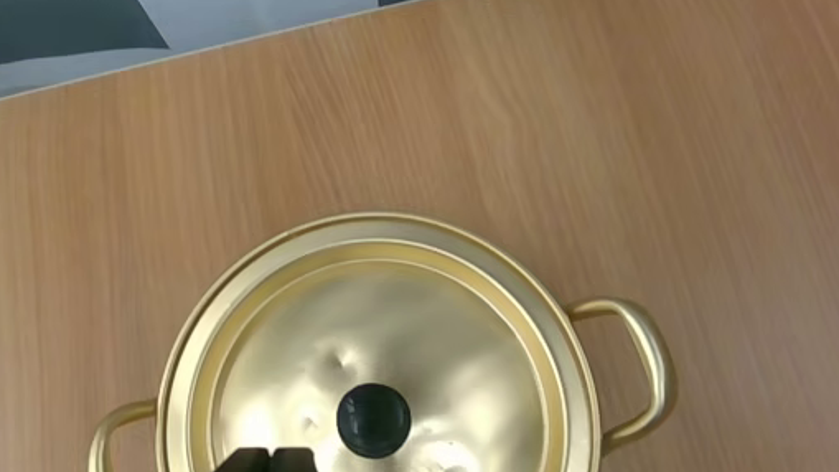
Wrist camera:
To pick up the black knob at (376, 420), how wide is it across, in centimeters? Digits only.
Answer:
2.7
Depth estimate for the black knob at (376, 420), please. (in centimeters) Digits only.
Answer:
22.4
